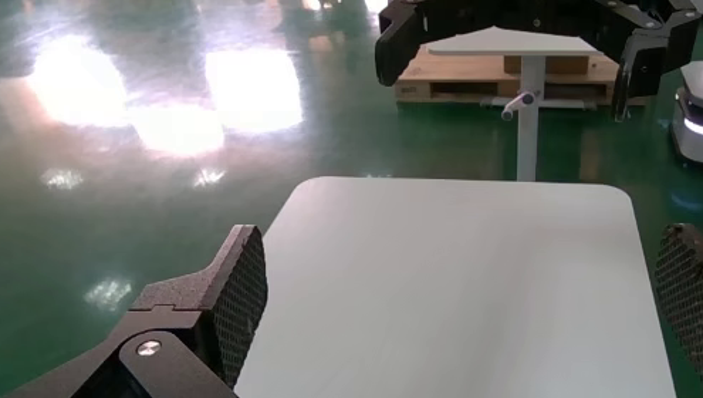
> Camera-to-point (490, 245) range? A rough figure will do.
Roughly 32 in.
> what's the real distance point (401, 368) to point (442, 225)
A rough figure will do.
Roughly 10 in.
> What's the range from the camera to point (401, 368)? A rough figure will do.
Roughly 26 in.
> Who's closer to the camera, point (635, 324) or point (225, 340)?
Point (225, 340).
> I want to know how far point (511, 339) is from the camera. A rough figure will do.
Roughly 27 in.
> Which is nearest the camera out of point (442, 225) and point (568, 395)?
Point (568, 395).
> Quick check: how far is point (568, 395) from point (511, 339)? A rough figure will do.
Roughly 4 in.
